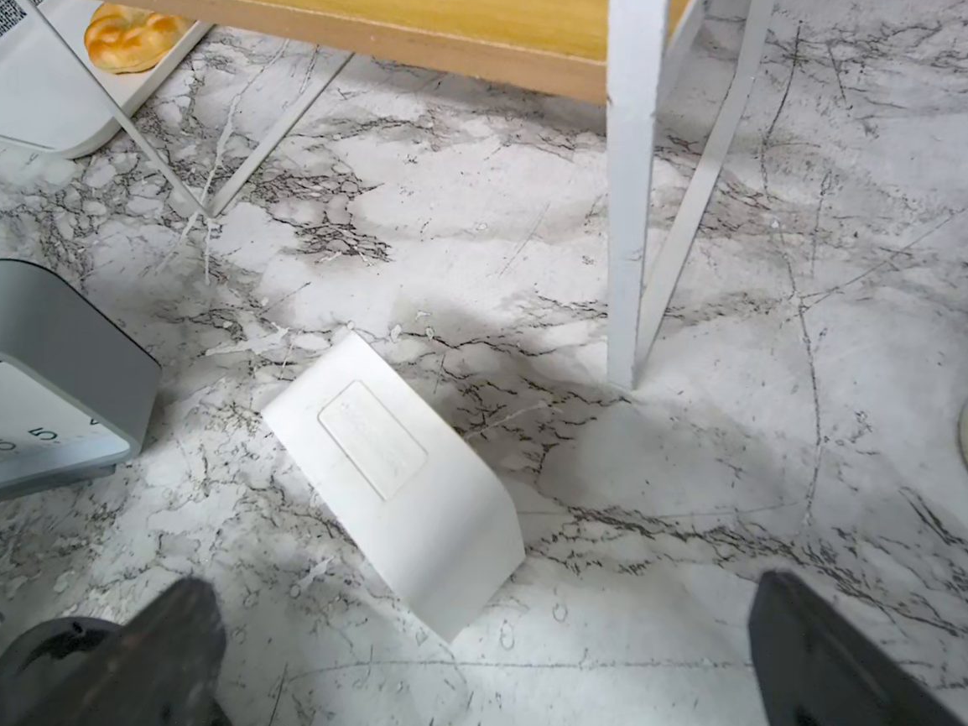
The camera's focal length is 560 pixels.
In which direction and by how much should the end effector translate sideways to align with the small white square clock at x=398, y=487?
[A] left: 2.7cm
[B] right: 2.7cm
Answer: [A]
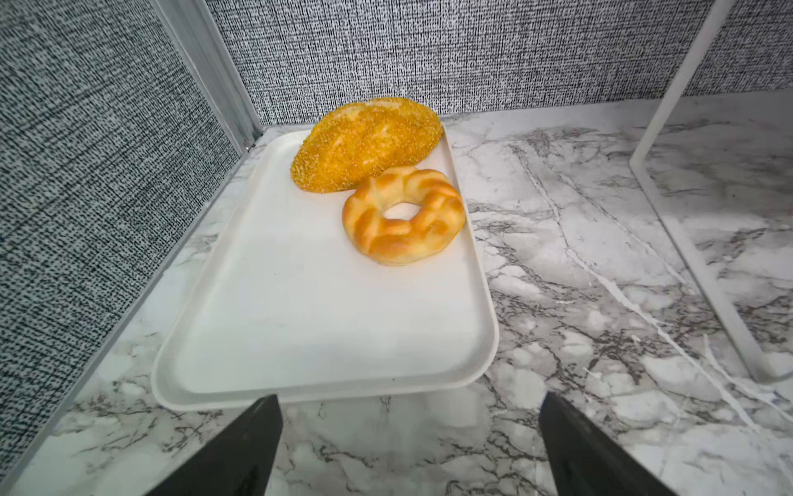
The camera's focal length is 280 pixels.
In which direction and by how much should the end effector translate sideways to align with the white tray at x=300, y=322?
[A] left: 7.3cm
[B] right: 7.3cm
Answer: [A]
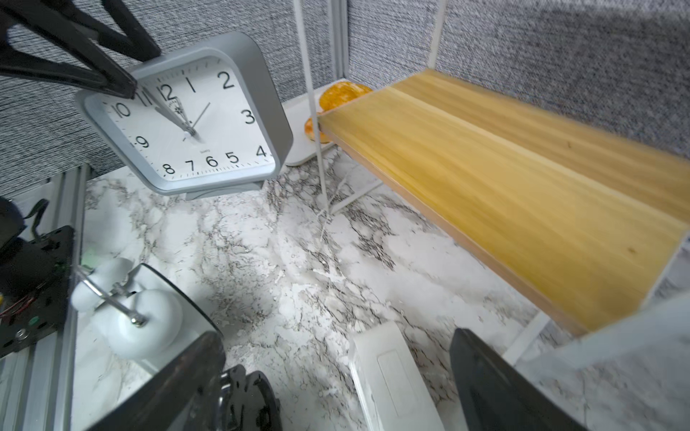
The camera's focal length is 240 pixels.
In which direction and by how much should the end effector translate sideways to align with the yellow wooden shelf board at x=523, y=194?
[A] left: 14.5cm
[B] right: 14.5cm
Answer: [B]
